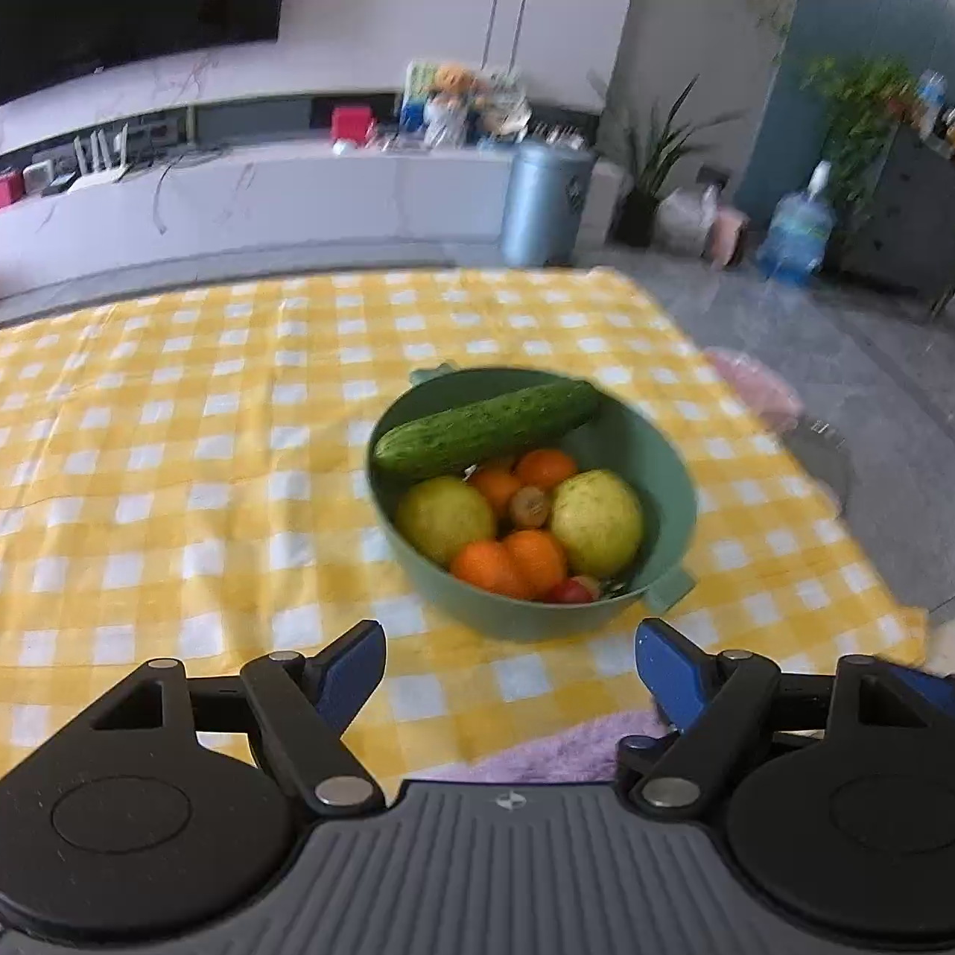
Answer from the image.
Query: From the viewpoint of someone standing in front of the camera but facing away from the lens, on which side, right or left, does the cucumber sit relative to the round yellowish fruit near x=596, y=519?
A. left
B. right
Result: A. left
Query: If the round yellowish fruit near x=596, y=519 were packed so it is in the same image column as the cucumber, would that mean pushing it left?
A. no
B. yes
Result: B. yes
